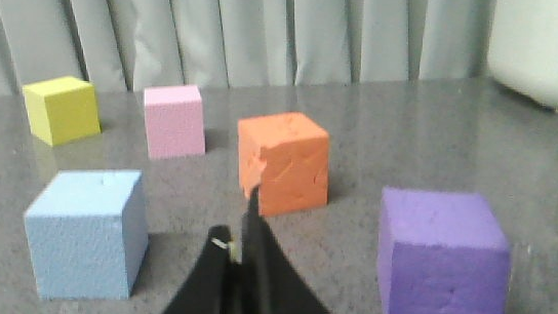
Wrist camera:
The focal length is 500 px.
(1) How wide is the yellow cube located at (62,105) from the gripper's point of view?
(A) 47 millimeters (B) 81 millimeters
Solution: (B) 81 millimeters
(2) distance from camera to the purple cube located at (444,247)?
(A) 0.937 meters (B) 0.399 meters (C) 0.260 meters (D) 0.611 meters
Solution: (C) 0.260 meters
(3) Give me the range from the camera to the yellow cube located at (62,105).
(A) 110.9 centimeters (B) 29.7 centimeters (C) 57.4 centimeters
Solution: (C) 57.4 centimeters
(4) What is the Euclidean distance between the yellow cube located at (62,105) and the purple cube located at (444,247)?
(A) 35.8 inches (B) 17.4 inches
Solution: (B) 17.4 inches
